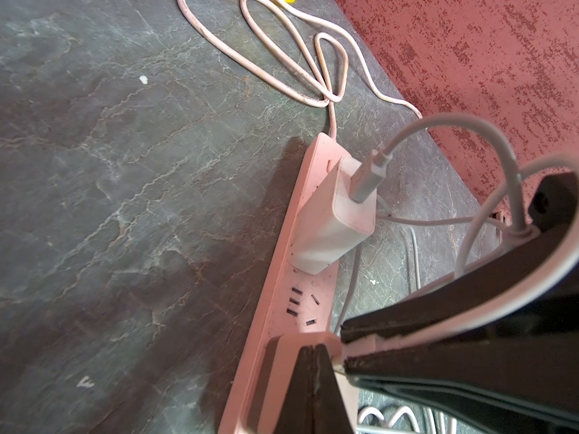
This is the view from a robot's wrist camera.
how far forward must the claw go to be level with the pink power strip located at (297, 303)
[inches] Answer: 2 in
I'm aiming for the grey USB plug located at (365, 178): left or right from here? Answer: Right
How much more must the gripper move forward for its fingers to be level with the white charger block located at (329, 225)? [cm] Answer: 5 cm
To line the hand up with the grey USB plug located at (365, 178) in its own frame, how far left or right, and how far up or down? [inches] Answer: 1 in right, then 2 in up
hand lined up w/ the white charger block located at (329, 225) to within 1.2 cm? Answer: No
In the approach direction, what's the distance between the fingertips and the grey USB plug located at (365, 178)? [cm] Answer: 5 cm
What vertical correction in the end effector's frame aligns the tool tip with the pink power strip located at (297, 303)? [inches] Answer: 1 in down
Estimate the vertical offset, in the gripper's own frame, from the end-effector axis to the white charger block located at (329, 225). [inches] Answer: 1 in up
